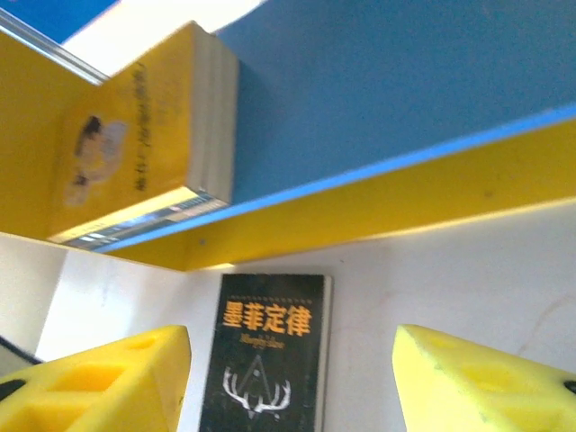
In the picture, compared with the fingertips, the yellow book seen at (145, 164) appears higher.
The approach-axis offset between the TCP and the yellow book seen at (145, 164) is 19.1 centimeters.
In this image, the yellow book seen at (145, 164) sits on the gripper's left.
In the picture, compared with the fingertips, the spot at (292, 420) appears lower.
